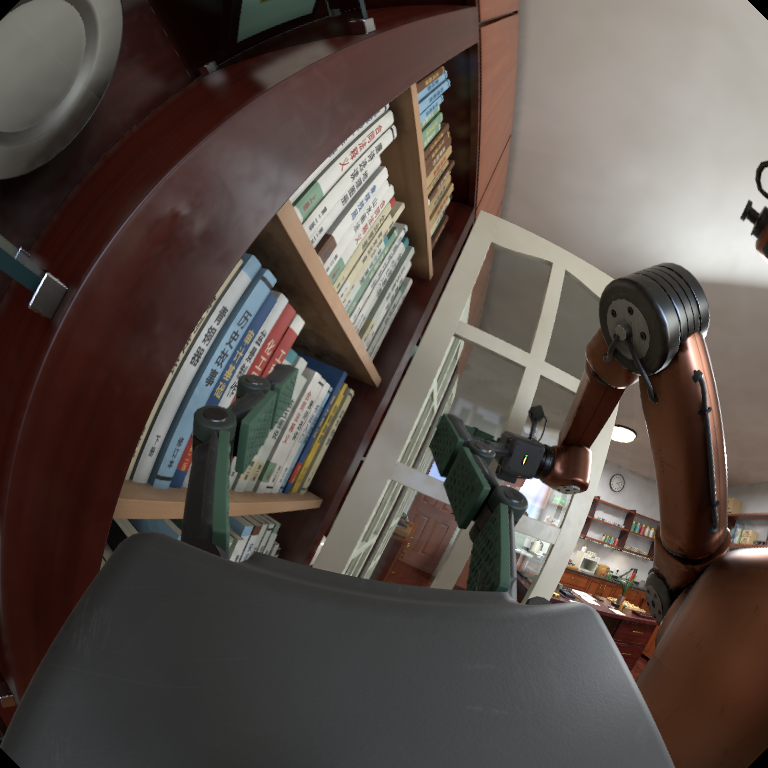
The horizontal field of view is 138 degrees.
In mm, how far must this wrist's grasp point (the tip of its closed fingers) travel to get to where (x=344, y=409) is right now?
460

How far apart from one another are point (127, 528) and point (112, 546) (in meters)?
0.031

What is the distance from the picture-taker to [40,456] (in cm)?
9.5

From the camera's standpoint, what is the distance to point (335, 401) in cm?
58.4

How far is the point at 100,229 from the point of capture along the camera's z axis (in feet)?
0.379

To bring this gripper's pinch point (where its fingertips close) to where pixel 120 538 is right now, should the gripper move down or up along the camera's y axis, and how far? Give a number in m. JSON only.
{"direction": "down", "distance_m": 0.137}

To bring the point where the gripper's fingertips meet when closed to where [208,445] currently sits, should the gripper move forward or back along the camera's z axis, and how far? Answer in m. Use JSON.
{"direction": "back", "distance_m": 0.077}

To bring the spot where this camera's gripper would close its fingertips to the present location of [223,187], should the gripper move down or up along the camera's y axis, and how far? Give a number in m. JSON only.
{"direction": "up", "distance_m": 0.142}

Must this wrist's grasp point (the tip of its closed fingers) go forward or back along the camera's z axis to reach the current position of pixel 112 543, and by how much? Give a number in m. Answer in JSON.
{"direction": "forward", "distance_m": 0.049}

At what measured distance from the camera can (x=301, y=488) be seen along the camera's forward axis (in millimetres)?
573

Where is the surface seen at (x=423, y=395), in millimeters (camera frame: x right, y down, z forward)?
(84, 24, 672)

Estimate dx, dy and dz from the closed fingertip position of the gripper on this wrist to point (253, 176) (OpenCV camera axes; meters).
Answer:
(-0.078, -0.160, 0.001)

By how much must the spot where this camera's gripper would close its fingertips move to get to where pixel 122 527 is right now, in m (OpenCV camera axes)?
(-0.261, 0.128, 0.058)

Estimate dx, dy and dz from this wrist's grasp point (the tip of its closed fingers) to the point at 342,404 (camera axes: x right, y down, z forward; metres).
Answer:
(-0.071, 0.019, 0.444)

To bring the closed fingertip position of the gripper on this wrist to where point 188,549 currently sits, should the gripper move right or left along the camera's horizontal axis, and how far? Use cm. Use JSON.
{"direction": "left", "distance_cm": 1.9}

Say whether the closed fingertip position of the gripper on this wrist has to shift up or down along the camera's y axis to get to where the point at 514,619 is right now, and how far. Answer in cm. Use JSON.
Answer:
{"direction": "down", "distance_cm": 2.0}

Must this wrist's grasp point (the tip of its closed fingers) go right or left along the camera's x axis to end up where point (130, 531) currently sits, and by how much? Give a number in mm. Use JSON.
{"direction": "left", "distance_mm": 253}

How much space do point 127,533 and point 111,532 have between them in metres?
0.027

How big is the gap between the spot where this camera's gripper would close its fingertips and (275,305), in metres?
0.223

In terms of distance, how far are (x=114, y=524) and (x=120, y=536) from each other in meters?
0.016
